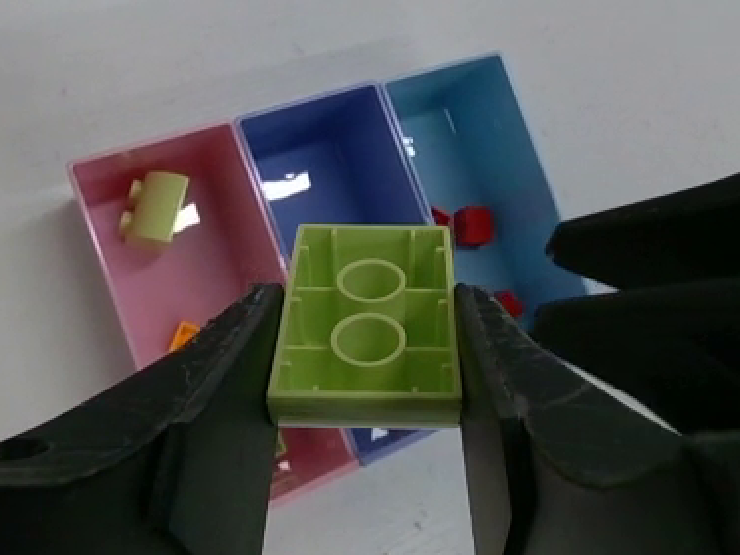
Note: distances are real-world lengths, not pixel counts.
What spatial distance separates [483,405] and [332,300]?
0.182 ft

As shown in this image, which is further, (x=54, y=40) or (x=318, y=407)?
(x=54, y=40)

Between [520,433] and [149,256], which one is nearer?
[520,433]

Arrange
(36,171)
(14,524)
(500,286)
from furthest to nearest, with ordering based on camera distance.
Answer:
(500,286)
(36,171)
(14,524)

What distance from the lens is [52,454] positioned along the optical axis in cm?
7.3

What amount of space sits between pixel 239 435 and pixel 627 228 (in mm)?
127

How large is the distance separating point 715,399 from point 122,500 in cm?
14.9

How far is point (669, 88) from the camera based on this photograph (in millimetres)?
527

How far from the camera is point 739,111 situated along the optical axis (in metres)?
0.546

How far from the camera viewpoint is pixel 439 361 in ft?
0.443

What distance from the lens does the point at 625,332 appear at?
0.174 meters

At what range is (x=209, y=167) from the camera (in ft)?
1.300

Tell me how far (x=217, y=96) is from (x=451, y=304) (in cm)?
31.1

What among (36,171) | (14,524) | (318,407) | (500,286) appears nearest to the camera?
(14,524)

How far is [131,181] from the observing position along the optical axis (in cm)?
37.6

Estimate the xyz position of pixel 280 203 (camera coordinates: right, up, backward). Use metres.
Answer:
(-0.048, 0.041, -0.420)

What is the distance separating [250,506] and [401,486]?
0.328 metres

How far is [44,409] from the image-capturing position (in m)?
0.376

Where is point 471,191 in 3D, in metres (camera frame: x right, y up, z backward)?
(0.060, 0.052, -0.459)

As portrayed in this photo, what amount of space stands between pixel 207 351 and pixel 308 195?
1.058 feet

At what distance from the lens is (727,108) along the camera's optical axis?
1.781 ft

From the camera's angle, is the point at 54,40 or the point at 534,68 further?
the point at 534,68

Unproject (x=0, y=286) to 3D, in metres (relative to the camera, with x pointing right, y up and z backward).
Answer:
(-0.175, -0.004, -0.375)
